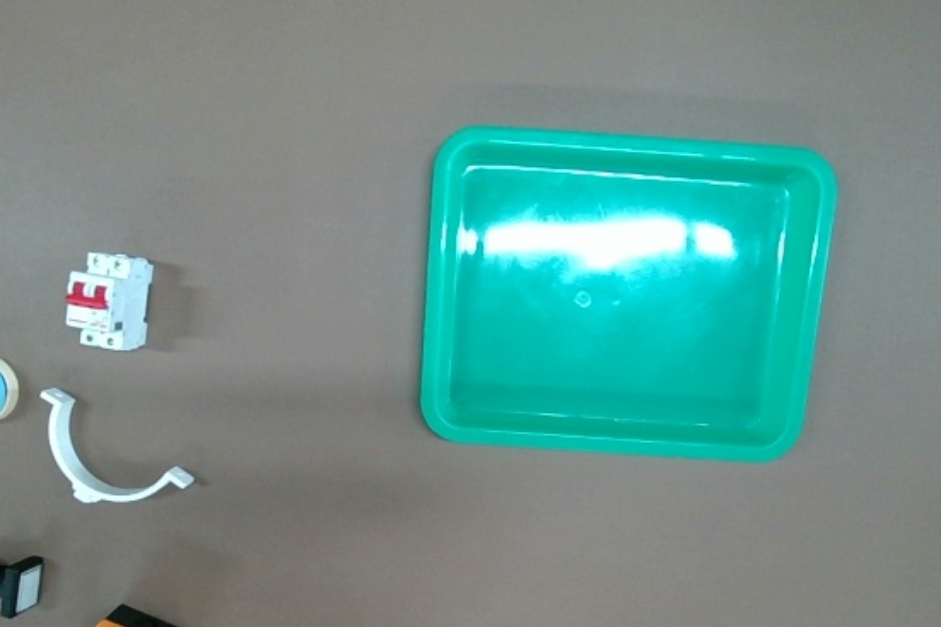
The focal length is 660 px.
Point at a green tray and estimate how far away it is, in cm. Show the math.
Location: (627, 284)
Endpoints: (427, 281), (819, 307)
Apparent size = √((819 - 427)² + (307 - 281)²) = 393 px
Actual size ≈ 33.2 cm
Depth = focal length × actual size / apparent size = 660 × 33.2 / 393 = 55.8 cm
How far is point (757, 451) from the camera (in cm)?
57.1
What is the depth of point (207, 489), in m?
0.618
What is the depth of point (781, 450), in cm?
57.0
